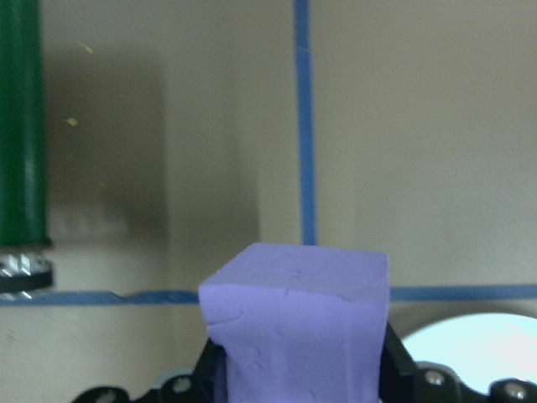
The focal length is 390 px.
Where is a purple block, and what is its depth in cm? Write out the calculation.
Pixel: (297, 314)
Edges: (206, 323), (386, 323)
Span in the image = 386 - 206 = 180 px
Physical span ≈ 6.2 cm
Depth = focal length · physical span / span in the image = 390 · 6.2 / 180 = 13.4 cm
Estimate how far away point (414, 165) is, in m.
0.25
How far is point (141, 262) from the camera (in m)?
0.26
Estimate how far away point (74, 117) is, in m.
0.26
